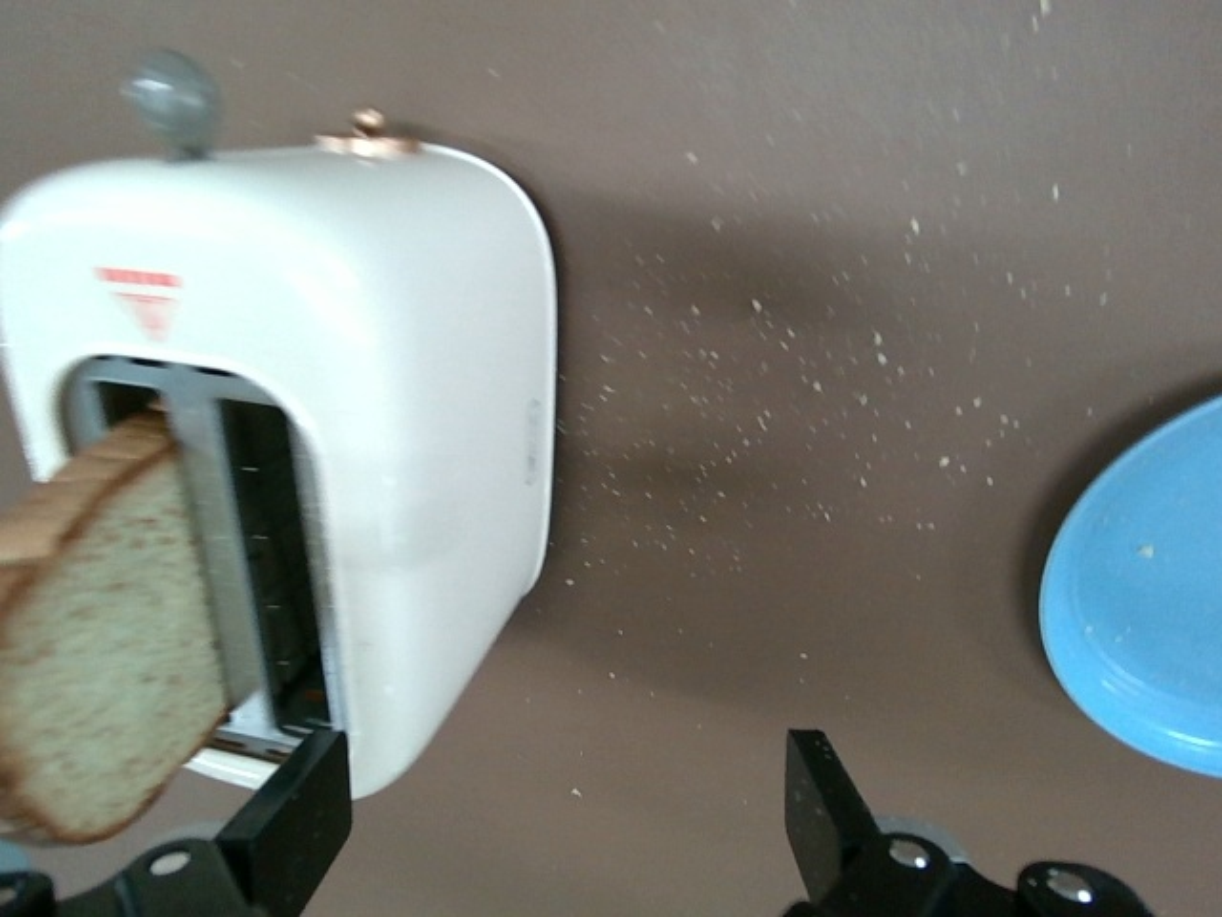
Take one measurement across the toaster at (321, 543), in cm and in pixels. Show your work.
Actual span ≈ 21.3 cm
Opposite edges: (246, 151), (369, 791)
Apparent span = √((369 - 246)² + (791 - 151)²) = 652 px
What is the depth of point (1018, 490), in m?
0.332
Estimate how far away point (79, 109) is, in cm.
35.2
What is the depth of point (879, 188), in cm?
29.5
